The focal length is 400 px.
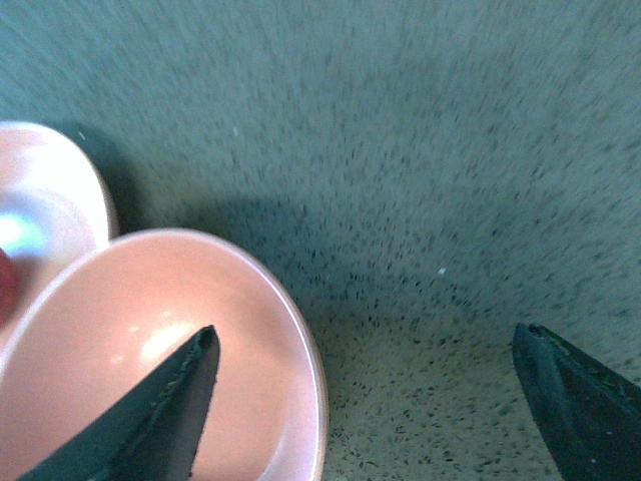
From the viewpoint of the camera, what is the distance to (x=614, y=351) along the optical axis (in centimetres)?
15.5

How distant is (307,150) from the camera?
21.7cm

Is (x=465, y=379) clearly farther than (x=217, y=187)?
No

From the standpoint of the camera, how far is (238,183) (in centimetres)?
22.3

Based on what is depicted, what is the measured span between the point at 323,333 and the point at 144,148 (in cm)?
16.4

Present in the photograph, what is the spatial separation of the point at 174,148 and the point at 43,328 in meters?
0.124

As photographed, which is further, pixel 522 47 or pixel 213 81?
pixel 213 81

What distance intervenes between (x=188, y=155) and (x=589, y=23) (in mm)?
222

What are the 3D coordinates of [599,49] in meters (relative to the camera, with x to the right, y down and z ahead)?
(0.133, -0.093, 0.188)

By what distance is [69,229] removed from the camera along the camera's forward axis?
9.37 inches

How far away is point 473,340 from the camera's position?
0.170 metres

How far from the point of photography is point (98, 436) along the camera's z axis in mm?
65

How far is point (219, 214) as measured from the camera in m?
0.221

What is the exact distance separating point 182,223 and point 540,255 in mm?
182

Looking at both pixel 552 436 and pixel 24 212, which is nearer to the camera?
pixel 552 436

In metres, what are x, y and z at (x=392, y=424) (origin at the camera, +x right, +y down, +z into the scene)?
(0.030, 0.076, 0.170)

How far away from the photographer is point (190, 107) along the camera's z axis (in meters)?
0.248

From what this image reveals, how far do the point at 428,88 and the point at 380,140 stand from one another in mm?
37

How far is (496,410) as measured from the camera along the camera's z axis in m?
0.160

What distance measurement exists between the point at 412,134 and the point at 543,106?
0.203 feet

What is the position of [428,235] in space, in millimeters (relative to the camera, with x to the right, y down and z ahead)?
(50, -4, 187)

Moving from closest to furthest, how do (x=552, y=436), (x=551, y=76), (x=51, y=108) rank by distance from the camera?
(x=552, y=436) → (x=551, y=76) → (x=51, y=108)

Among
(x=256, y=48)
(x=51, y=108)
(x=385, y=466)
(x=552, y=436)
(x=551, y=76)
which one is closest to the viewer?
(x=552, y=436)
